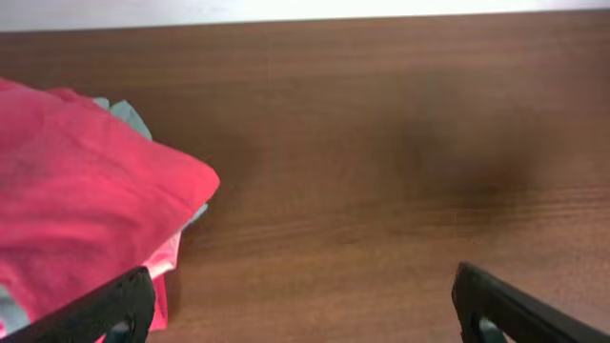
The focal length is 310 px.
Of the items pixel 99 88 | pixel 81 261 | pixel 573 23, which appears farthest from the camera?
pixel 573 23

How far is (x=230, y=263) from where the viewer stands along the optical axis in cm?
33.6

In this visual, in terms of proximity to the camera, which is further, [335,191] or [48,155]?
[335,191]

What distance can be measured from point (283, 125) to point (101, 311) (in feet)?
1.25

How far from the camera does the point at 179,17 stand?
1.754ft

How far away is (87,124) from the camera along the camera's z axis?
0.927ft

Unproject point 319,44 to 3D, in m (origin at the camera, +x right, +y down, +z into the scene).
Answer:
(0.023, -0.221, 0.533)

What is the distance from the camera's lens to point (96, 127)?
0.28 metres

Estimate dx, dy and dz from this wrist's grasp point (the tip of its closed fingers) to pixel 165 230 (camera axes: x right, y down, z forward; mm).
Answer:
(-122, 17, 174)

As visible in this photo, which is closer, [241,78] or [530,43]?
[241,78]

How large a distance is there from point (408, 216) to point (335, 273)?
11.5cm

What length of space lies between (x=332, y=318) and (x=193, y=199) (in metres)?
0.18

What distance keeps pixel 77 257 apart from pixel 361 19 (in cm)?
56.1

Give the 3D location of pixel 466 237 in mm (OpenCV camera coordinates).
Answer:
(190, 78, 365)

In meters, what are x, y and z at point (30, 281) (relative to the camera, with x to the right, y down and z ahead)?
(-0.185, 0.073, 0.205)

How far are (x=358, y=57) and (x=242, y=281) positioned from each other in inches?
15.55

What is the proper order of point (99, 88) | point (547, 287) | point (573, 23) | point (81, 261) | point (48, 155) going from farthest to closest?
1. point (573, 23)
2. point (99, 88)
3. point (547, 287)
4. point (48, 155)
5. point (81, 261)

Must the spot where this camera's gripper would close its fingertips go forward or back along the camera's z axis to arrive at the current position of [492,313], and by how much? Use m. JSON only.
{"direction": "back", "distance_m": 0.019}

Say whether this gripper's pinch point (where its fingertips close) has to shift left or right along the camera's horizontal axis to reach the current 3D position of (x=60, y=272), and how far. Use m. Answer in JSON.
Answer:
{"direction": "left", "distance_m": 0.170}

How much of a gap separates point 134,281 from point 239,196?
295mm

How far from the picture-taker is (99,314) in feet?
0.23

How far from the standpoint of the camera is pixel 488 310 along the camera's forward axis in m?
0.08

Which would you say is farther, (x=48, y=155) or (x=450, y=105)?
(x=450, y=105)

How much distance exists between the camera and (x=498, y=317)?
7.4 centimetres

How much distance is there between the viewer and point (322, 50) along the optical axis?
523 mm

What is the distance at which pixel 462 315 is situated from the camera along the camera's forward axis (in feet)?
0.30

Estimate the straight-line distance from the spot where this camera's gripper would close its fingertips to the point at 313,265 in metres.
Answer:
0.25
